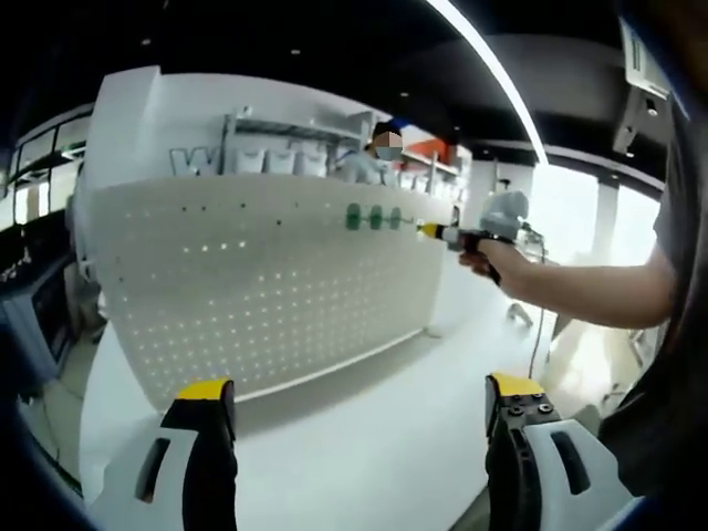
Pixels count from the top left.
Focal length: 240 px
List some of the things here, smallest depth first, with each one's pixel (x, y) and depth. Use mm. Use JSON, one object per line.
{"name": "white perforated board", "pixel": [261, 282], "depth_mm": 317}
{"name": "green plastic part", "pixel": [353, 221], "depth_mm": 384}
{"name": "green plastic part", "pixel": [376, 211], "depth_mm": 410}
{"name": "green plastic part", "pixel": [396, 212], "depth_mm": 443}
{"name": "metal shelving rack", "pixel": [245, 122], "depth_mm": 1692}
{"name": "white storage bin", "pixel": [246, 160], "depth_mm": 1752}
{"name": "white storage bin", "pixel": [277, 162], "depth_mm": 1962}
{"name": "white storage bin", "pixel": [305, 164], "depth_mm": 2134}
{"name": "white storage bin", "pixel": [407, 179], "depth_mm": 3313}
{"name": "white storage bin", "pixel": [420, 183], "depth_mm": 3525}
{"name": "metal shelving rack", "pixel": [448, 174], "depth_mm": 4066}
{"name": "white storage bin", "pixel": [443, 190], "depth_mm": 4082}

